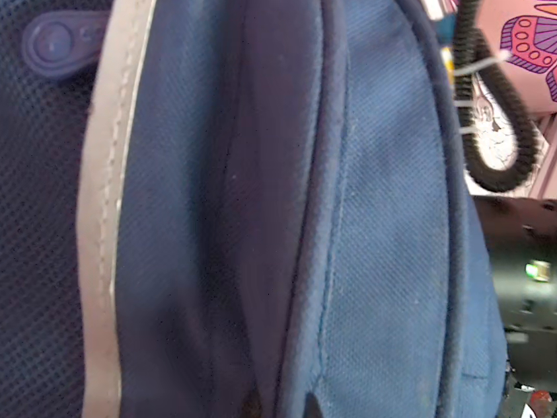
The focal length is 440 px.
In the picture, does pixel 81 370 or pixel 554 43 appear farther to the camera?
pixel 554 43

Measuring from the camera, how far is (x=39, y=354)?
0.107 meters

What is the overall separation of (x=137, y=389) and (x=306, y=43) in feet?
0.265

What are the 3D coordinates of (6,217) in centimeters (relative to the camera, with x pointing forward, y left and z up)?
(9.9, 6.0, -0.1)

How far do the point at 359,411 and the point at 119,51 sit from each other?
8.4 cm

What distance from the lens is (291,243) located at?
0.268 feet

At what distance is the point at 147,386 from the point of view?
10.5 centimetres

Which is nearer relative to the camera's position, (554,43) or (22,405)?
(22,405)

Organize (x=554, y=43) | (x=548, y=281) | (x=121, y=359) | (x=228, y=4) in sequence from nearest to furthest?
(x=228, y=4), (x=121, y=359), (x=548, y=281), (x=554, y=43)

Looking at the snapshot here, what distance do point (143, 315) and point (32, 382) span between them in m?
0.032

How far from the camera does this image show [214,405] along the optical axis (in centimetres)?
10.4

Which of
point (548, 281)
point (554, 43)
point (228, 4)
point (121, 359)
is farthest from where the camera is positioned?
point (554, 43)

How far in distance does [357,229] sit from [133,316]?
0.054 m

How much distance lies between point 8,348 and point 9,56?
0.062 meters

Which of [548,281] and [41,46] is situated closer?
[41,46]

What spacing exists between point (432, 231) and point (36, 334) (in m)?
0.093

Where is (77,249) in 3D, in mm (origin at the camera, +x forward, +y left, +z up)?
(98, 44, -8)

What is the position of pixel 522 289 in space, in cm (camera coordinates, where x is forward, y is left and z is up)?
(18.7, -10.1, -3.0)

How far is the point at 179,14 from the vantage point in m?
0.078

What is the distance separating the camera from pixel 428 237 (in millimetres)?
99

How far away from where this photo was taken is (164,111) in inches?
3.49

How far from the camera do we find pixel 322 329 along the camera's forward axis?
0.085 m

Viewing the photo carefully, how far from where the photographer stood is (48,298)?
0.104m
